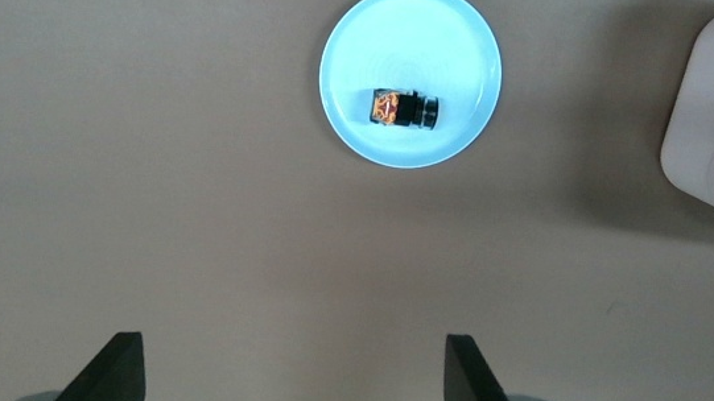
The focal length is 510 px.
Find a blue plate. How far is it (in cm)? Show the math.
Pixel: (411, 37)
Endpoints: (330, 36), (489, 115)
Apparent size = sqrt((489 - 330)^2 + (115 - 36)^2) = 178 px
Real size ≈ 18.4 cm
Depth = focal length * real size / apparent size = 510 * 18.4 / 178 = 52.7 cm
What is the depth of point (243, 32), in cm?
52.7
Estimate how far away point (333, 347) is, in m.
0.61
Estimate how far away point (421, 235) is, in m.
0.58
